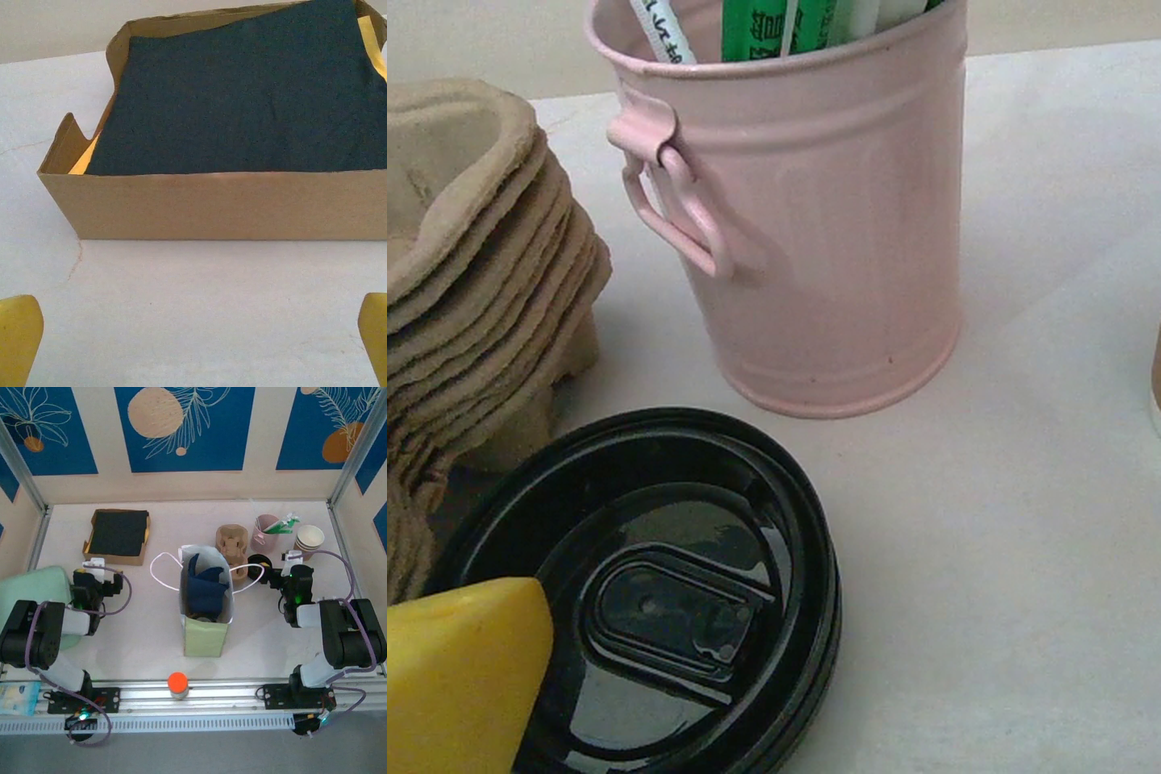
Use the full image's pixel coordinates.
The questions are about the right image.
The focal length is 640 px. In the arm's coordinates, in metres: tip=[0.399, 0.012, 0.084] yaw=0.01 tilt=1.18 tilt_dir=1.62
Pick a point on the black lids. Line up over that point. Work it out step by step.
Black lids: pixel (663, 597)
Going straight down, the gripper lands at: (890, 730)
Offset right in the image ≈ -0.052 m
Offset up in the image ≈ 0.024 m
Image right, in the arm's axes = (cos(yaw), sin(yaw)) = (cos(0.01), sin(0.01)) = (1.000, 0.010)
Image up, in the arm's axes = (-sin(yaw), cos(yaw)) = (-0.010, 1.000)
Move = offset right × image right + offset up × image up = -0.052 × (1.000, 0.010) + 0.024 × (-0.010, 1.000) = (-0.052, 0.023) m
Target = tip + move = (0.399, 0.012) + (-0.052, 0.023) = (0.347, 0.035) m
Length of the move = √((-0.052)² + 0.023²) = 0.057 m
Lined up already (within 0.02 m)? 0.057 ≥ 0.02, so no
